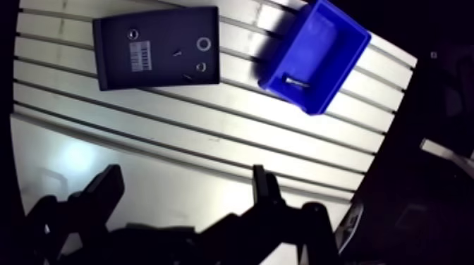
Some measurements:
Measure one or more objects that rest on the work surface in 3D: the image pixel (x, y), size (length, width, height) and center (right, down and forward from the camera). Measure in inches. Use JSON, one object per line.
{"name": "black tray", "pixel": [173, 47], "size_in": [8.1, 5.0, 1.2], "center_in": [-5.2, -5.4, 16.3]}

